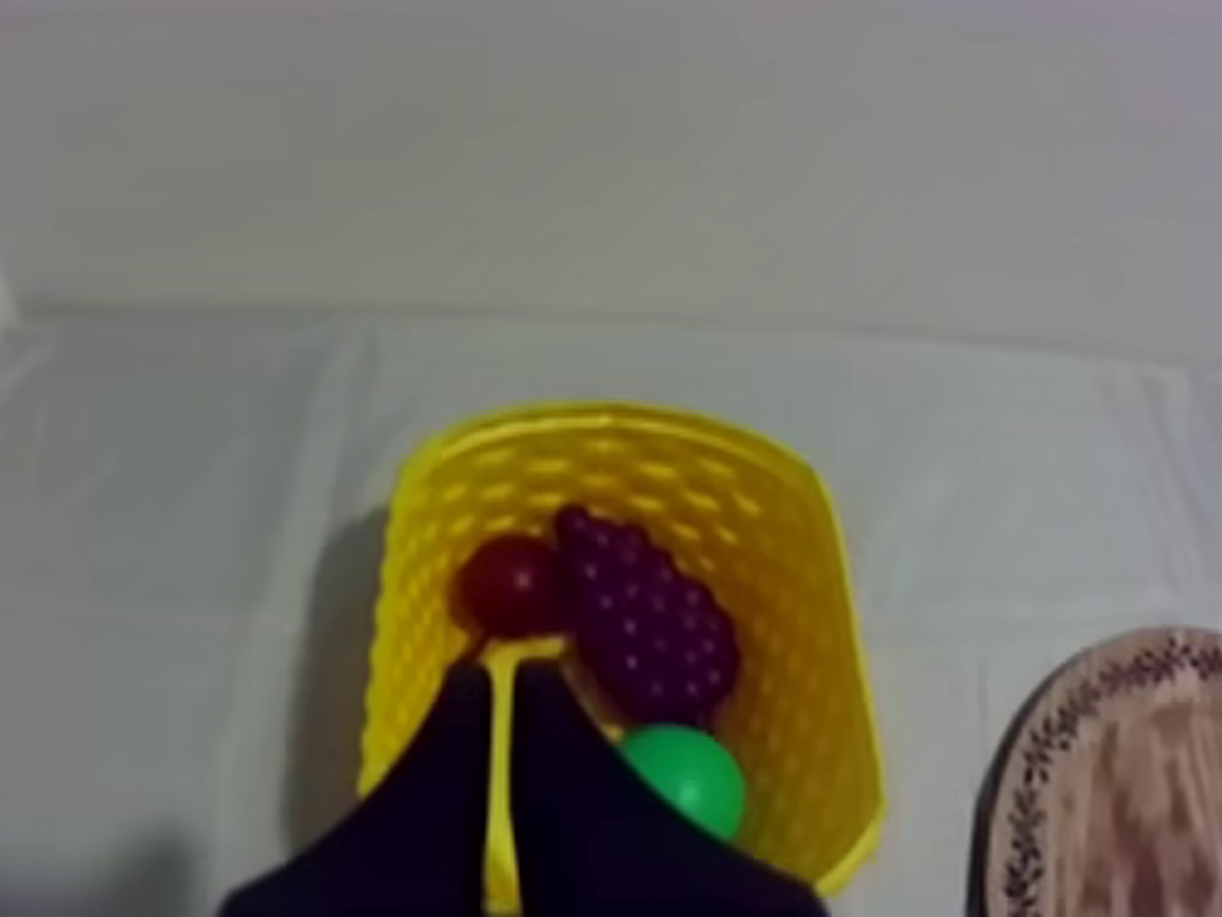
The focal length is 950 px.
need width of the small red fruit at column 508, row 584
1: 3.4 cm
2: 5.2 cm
2

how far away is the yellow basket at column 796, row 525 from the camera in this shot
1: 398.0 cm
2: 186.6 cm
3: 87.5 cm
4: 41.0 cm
4

